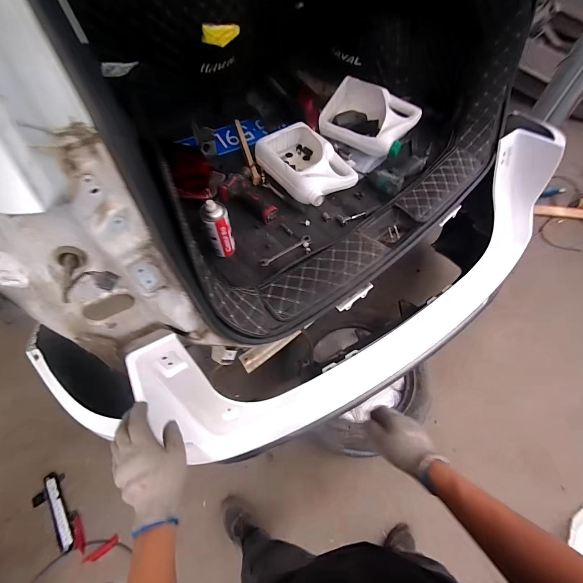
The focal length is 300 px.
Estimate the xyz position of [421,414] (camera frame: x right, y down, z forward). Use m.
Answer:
(0.473, 0.445, 1.090)

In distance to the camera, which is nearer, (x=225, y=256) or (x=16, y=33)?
(x=16, y=33)

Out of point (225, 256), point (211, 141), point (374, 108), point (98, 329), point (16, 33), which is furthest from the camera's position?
point (374, 108)

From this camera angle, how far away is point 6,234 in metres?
0.434

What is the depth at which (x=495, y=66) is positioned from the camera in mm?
898

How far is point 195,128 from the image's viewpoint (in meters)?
0.888

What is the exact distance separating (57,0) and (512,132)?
46.82 inches

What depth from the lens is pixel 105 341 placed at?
585 mm

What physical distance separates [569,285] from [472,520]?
5.864ft

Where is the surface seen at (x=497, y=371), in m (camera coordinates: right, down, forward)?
(0.921, 0.358, 1.344)

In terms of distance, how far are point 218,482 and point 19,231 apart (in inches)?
46.00

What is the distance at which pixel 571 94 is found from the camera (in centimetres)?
177.1

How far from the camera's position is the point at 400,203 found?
90.0cm

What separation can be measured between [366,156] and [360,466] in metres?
1.182

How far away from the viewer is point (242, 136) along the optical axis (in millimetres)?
1075

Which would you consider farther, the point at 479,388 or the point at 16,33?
the point at 479,388

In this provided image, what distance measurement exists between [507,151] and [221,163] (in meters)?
0.968

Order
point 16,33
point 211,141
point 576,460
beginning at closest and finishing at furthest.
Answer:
point 16,33
point 211,141
point 576,460

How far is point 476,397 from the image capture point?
53.93 inches

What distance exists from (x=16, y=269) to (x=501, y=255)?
1.368 meters

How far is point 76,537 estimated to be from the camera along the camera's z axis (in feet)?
3.621

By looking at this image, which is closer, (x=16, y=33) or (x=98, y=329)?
(x=16, y=33)

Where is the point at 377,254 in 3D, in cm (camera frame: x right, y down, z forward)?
(22.8, -9.9, 80.1)
